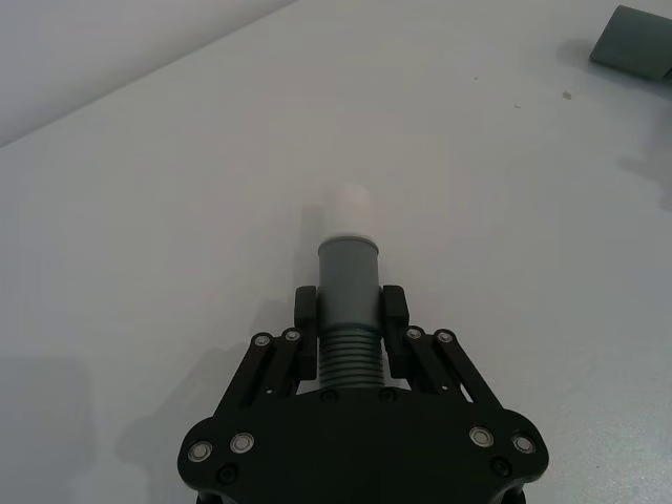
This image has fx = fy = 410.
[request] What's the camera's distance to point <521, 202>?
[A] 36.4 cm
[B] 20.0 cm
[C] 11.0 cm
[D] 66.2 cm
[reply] [B] 20.0 cm
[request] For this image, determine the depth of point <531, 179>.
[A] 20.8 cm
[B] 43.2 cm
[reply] [A] 20.8 cm
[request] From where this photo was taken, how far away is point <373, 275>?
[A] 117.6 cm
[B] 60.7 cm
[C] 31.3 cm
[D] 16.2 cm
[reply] [D] 16.2 cm
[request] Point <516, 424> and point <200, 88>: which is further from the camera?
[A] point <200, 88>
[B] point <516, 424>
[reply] [A] point <200, 88>
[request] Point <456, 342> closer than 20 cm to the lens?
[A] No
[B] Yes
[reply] [B] Yes
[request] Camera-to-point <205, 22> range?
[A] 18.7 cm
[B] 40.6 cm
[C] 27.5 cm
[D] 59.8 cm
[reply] [C] 27.5 cm
